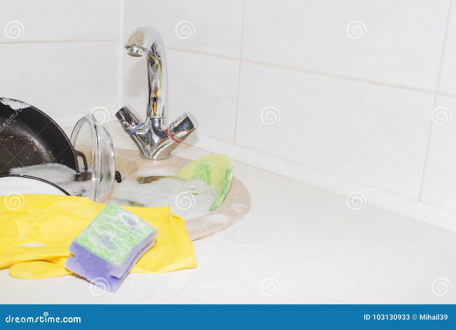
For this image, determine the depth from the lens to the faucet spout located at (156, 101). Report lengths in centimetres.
116.2
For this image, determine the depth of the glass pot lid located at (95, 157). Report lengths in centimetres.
100.7
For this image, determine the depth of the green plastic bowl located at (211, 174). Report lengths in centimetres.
108.9
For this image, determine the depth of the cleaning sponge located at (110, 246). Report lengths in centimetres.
81.0
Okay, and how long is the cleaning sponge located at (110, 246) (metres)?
0.101
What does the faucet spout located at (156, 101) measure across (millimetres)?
122
